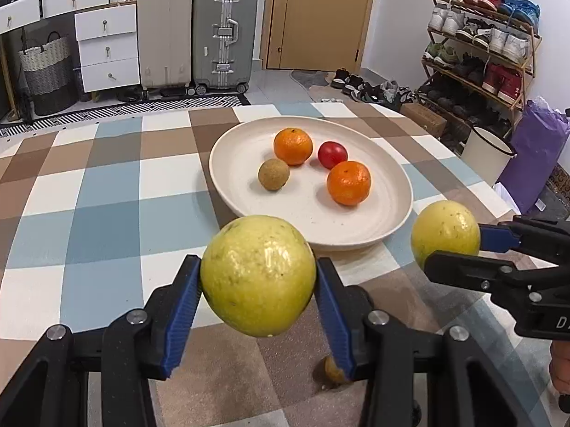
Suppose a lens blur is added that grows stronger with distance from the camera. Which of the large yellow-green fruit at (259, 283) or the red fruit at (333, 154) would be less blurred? the large yellow-green fruit
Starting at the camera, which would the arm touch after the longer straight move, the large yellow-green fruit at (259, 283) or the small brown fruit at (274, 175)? the small brown fruit
